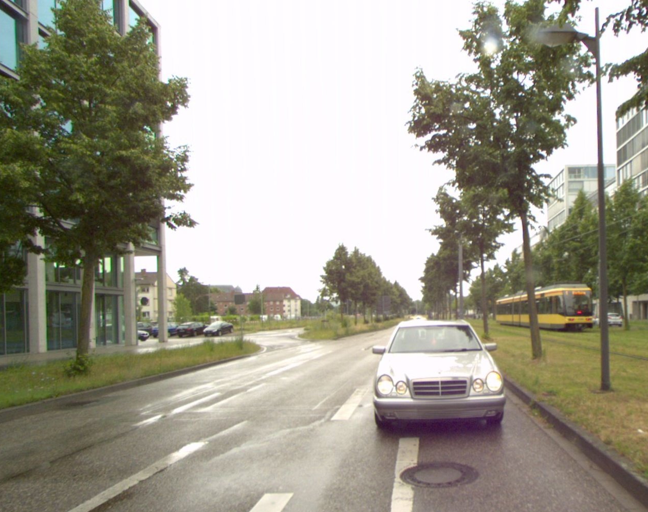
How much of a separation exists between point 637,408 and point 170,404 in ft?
29.1

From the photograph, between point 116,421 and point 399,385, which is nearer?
point 399,385

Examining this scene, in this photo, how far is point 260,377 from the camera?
13703mm

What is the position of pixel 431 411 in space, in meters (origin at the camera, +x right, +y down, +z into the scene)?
(1.43, 2.03, 5.79)

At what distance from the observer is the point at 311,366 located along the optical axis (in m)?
16.0

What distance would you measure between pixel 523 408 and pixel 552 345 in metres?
13.8

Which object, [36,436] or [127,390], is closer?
[36,436]

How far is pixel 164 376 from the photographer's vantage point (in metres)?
14.6

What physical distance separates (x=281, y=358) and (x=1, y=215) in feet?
32.9

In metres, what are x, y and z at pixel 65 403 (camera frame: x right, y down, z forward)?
(-5.17, 3.12, 10.68)

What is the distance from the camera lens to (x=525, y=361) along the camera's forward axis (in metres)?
12.8

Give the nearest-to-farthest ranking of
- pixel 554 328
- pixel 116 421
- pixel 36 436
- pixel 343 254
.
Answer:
pixel 36 436
pixel 116 421
pixel 554 328
pixel 343 254

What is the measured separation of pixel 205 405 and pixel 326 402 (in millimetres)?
2399

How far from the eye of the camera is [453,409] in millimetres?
5736

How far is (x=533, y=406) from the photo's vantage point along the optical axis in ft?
22.3

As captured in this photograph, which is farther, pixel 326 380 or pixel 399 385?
pixel 326 380

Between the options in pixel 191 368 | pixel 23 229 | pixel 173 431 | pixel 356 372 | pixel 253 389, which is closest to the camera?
pixel 173 431

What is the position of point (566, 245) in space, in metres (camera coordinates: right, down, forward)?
(21.24, -1.04, 37.80)

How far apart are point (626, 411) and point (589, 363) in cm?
715

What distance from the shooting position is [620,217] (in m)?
29.2

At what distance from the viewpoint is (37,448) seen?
23.3ft

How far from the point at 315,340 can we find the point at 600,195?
92.4 feet

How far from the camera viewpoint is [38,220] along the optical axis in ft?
49.1
